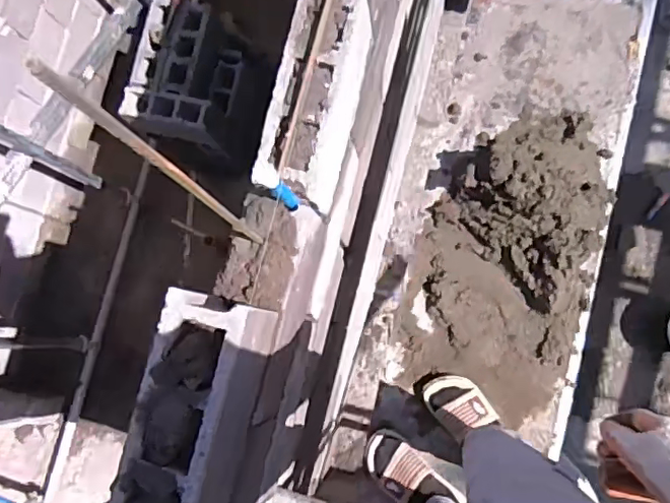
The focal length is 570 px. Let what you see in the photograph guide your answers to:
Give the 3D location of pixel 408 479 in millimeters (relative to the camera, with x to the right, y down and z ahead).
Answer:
(156, 482, 1195)

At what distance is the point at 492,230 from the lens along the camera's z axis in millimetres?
1261

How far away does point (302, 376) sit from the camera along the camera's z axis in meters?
1.321

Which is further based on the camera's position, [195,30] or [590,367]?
[590,367]

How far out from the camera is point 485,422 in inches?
46.71

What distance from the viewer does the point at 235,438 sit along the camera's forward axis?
2.906ft

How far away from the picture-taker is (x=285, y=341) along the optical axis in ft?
3.471

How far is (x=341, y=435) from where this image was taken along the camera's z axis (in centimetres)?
262.1

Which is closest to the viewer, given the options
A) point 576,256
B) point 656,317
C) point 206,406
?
point 206,406

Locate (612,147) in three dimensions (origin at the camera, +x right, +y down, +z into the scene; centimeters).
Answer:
(61.9, -23.0, 128.2)

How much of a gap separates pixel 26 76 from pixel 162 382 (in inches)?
77.70

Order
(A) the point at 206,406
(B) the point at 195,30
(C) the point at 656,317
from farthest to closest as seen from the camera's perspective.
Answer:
(C) the point at 656,317 → (B) the point at 195,30 → (A) the point at 206,406

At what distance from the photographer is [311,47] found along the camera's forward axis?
41.37 inches

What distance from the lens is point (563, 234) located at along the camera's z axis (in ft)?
3.936

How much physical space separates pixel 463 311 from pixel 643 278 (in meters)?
1.633

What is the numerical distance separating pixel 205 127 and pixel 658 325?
6.788 ft

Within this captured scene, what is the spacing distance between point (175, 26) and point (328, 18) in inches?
54.58

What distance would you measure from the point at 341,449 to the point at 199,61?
177.5 centimetres

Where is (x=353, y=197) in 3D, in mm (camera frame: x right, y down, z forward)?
(47, -133, 1431)

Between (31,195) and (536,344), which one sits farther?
(31,195)

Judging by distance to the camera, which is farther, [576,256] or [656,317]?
[656,317]

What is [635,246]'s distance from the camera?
253.9 cm

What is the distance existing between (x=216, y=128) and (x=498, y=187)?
1430 mm
